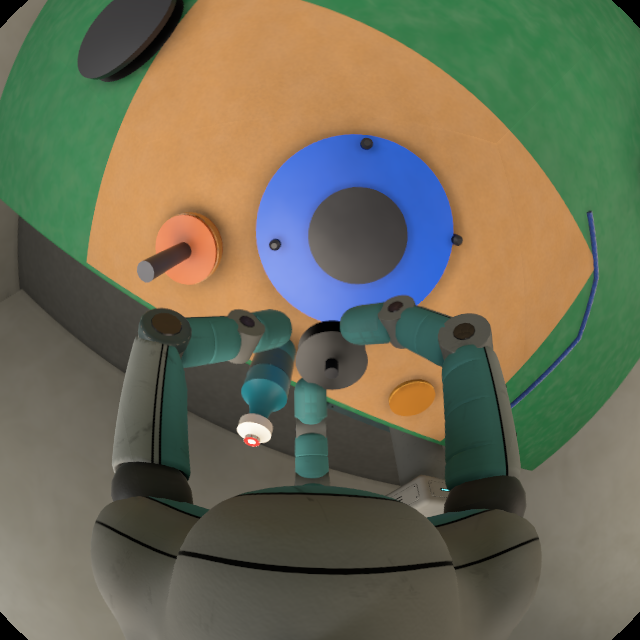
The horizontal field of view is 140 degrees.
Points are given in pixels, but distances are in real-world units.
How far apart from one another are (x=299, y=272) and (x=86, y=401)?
176.7 centimetres

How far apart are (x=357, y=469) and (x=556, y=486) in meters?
1.671

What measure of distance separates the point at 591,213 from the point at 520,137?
23.7cm

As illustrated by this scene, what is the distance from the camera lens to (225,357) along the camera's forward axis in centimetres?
11.1

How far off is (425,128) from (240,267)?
0.353 m

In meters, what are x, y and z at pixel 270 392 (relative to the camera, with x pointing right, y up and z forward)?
(-0.067, -0.099, 0.342)

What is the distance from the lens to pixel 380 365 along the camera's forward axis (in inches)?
18.61

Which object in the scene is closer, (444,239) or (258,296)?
(444,239)

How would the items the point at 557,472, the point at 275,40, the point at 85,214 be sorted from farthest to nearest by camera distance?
the point at 557,472, the point at 85,214, the point at 275,40

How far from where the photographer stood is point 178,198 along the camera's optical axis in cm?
33.8

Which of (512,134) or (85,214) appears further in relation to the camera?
(85,214)

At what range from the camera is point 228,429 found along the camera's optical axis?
5.561ft

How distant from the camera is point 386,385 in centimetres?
49.6

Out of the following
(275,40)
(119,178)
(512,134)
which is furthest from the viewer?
(119,178)

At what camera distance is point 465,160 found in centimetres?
29.7

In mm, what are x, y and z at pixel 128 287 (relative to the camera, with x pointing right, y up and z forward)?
(-373, 63, 411)

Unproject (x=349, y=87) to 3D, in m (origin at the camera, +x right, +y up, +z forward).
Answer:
(0.041, 0.322, 0.259)

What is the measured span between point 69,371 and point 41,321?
1.914ft

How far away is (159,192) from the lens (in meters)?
0.331

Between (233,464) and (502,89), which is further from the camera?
(233,464)

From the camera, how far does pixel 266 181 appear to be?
330mm

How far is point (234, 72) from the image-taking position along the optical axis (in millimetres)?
244

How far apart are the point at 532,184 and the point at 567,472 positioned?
7.038 feet
